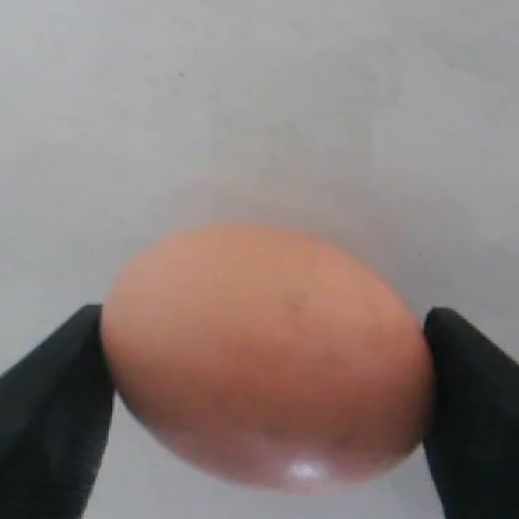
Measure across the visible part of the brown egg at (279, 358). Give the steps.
Physical span: about 5.4 cm
Edges: (102, 330), (433, 383)
Span in pixels = sqrt((433 - 102)^2 + (383 - 330)^2) = 335 px
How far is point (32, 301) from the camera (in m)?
0.147
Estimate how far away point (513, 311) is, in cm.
13.5
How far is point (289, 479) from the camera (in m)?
0.098
